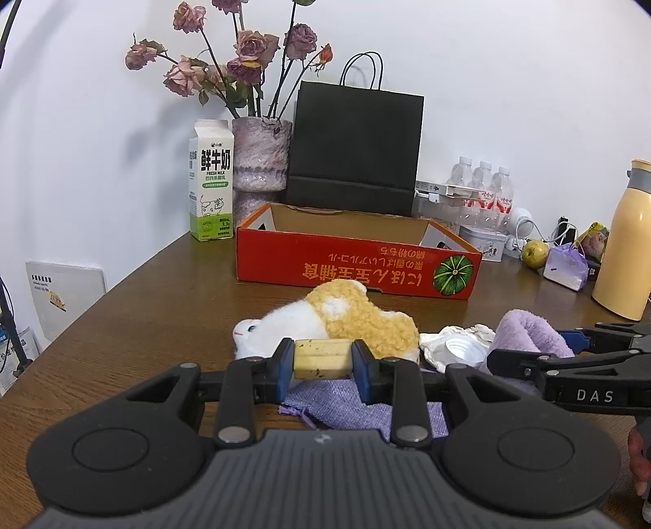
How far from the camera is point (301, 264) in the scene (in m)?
0.378

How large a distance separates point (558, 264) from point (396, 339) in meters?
0.559

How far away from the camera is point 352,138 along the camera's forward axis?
55.3cm

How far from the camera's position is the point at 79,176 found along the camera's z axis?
2.070 ft

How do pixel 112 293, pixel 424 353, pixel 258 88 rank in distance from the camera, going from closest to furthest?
pixel 424 353 < pixel 112 293 < pixel 258 88

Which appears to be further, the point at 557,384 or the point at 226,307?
the point at 226,307

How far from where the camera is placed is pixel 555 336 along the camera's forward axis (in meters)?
0.183

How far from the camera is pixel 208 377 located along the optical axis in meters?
0.093

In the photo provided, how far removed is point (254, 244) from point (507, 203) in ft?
2.115

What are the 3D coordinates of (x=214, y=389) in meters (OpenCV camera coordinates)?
(-0.036, 0.039, 0.091)

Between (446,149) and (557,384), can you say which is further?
(446,149)

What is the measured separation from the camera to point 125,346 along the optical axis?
23.0cm

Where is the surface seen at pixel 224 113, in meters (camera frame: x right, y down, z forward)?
(-0.233, -0.372, 0.616)

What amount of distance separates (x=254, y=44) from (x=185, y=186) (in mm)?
400

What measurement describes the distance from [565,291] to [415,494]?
25.88 inches

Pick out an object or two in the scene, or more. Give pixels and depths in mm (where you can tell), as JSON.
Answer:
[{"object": "yellow flask", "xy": [627, 244]}, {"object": "purple woven pouch", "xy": [346, 403], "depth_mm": 197}, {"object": "black paper bag", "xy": [354, 146], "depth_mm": 558}, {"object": "small pale yellow block", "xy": [322, 362], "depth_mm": 131}, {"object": "milk carton", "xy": [212, 183], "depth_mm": 520}]

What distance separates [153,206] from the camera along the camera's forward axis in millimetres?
684

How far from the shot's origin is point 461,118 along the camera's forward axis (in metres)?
0.635
